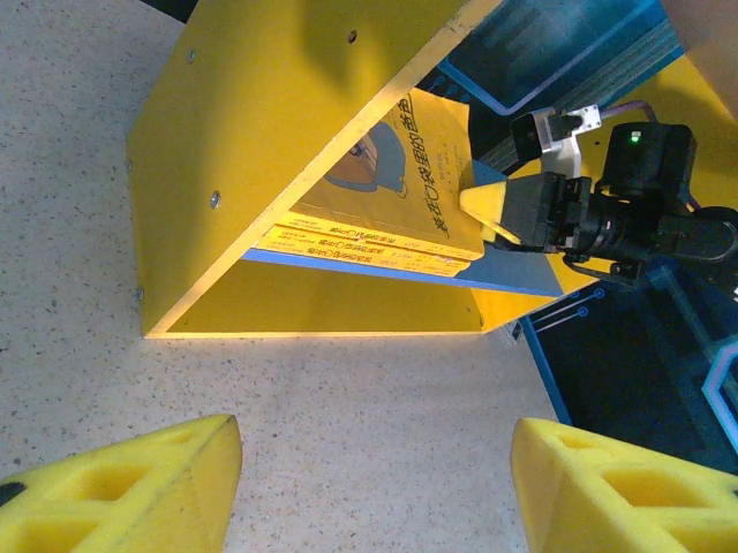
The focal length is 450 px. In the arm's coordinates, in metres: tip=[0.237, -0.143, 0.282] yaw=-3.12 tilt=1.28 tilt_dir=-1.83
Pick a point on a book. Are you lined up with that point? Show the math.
Book: at (283, 239)
Spot straight below the gripper: below the picture
Gap right in the picture ≈ 0.026 m
Gap up in the picture ≈ 0.156 m
Picture right, in the arm's axes = (cos(yaw), sin(yaw)) = (cos(-3.12), sin(-3.12)) = (-1.000, -0.022)
Picture up, in the arm's axes = (-sin(yaw), cos(yaw)) = (0.022, -1.000)
Move = gap right * picture right + gap up * picture up = 0.026 * (-1.000, -0.022) + 0.156 * (0.022, -1.000) = (-0.023, -0.157) m
Goal = tip + move = (0.237, -0.143) + (-0.023, -0.157) = (0.214, -0.300) m
Length of the move = sqrt((-0.023)^2 + (-0.157)^2) = 0.159 m
Lined up (within 0.02 m)? 0.159 >= 0.02, so no
